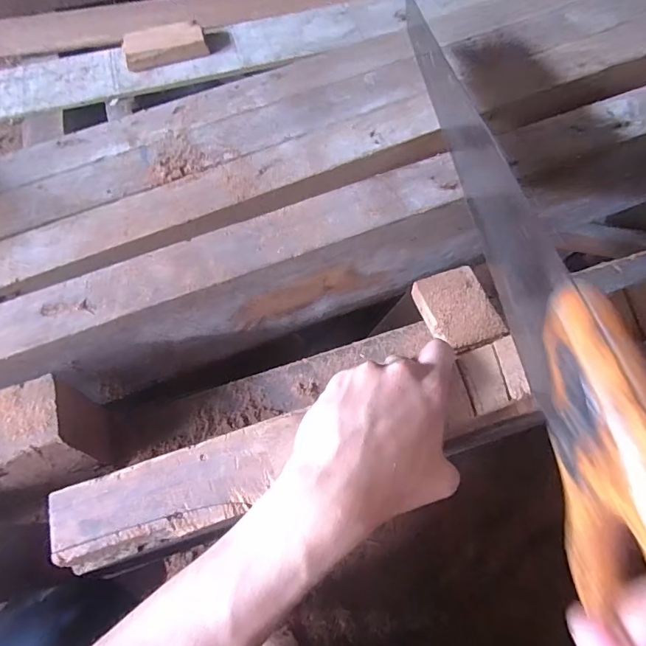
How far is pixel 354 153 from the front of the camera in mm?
395

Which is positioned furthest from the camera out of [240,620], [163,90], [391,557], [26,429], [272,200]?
[163,90]

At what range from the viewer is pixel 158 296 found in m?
0.35

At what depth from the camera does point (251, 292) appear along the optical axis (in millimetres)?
378

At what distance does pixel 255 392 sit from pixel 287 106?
282mm

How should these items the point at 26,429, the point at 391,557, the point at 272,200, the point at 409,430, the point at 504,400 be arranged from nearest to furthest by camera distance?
the point at 409,430 < the point at 504,400 < the point at 26,429 < the point at 272,200 < the point at 391,557

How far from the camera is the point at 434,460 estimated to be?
242 mm

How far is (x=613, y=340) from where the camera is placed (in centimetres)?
16.4

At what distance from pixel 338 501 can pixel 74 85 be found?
77.2cm

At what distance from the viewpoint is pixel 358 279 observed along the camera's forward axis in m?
0.43

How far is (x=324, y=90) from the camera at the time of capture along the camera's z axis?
1.443ft

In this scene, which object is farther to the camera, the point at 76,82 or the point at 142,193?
the point at 76,82

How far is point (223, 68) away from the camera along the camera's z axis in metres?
0.70

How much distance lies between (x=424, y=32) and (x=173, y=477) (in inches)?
19.84

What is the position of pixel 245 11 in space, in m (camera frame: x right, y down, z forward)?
(-0.145, -0.585, 0.823)

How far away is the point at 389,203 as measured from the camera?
0.38 metres

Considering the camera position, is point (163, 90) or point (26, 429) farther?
point (163, 90)

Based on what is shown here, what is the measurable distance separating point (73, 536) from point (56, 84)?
712mm

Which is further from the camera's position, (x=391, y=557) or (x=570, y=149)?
(x=391, y=557)

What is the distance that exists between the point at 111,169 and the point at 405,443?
366mm

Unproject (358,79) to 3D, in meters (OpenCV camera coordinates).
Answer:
(0.036, -0.247, 0.443)

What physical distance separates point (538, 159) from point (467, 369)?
0.766ft

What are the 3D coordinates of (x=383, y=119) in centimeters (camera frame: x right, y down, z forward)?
(5.8, -19.5, 42.0)
